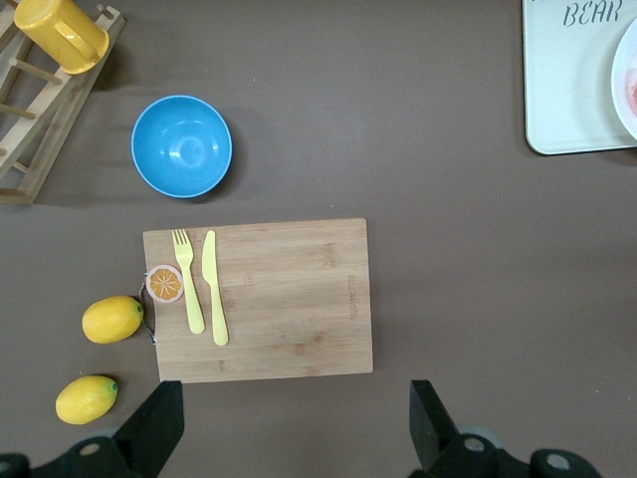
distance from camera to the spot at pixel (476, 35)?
546mm

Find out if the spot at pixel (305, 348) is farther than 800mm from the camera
no

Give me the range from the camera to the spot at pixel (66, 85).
498mm

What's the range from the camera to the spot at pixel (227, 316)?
578mm

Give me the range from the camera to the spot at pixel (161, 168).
539mm

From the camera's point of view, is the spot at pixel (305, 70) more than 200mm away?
yes

